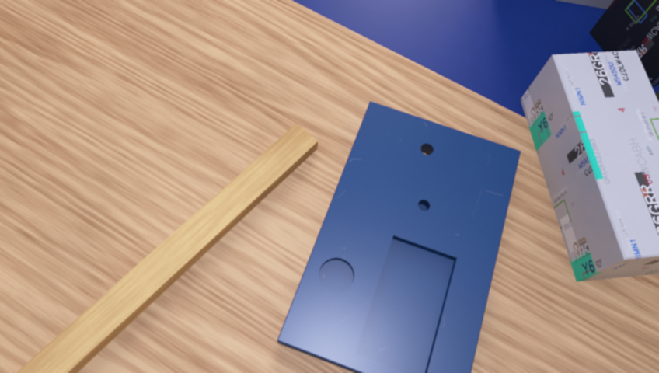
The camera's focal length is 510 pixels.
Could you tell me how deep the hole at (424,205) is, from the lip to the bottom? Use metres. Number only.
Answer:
0.007
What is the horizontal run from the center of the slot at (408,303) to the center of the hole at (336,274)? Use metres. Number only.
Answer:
0.040
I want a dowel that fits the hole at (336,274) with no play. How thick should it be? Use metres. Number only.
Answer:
0.019
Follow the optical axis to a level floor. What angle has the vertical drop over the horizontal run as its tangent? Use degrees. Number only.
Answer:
66
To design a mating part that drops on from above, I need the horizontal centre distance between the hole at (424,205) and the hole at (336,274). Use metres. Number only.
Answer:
0.064
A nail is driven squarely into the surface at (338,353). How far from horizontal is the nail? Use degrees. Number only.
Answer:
90
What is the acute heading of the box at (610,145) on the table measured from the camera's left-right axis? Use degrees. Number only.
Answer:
84
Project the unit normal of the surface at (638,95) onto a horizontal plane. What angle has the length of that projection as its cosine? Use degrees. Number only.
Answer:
90
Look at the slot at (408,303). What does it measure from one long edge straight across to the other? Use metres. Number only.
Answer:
0.036
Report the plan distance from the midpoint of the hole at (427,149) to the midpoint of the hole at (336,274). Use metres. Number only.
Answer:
0.094
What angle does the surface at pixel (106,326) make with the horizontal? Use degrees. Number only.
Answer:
0
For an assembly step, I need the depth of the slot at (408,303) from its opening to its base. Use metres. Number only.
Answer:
0.006
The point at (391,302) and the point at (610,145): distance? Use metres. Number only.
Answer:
0.142
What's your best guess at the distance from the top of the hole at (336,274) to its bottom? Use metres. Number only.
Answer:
0.004
